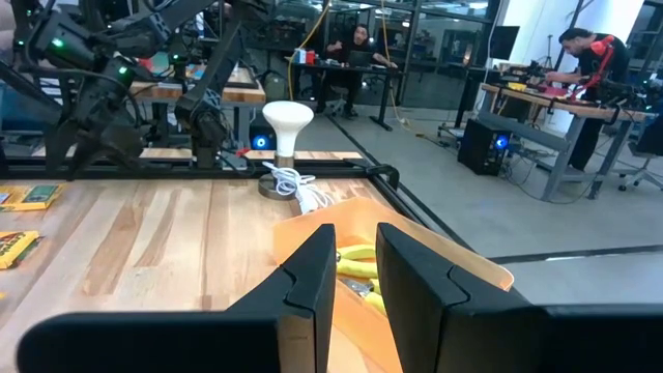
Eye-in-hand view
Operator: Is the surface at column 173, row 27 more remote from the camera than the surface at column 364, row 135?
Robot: No
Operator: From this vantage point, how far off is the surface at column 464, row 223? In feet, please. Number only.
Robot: 7.8
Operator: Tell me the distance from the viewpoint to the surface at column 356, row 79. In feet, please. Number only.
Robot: 14.7
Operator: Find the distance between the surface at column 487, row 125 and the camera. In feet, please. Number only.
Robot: 10.8
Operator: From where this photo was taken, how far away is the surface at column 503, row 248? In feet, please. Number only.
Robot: 7.0
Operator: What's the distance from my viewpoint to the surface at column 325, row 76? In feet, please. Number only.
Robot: 14.5
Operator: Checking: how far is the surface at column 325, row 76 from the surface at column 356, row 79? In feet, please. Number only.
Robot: 1.4
